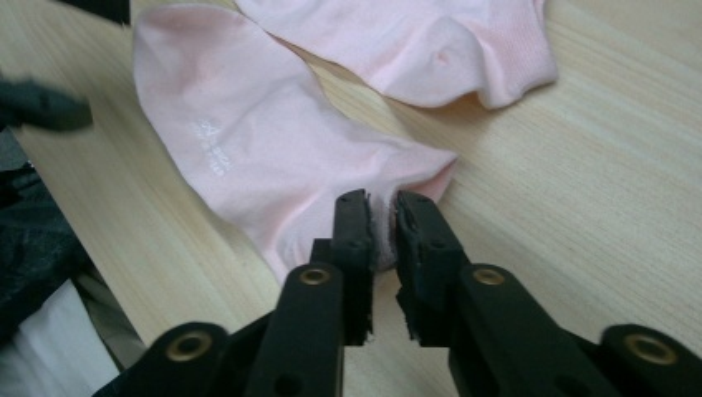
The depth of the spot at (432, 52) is 150 millimeters.
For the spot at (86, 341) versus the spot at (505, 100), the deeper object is the spot at (86, 341).
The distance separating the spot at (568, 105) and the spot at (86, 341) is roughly 302 millimeters.
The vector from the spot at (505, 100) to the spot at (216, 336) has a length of 138 millimeters.
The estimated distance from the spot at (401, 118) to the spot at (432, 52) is 30 millimeters.
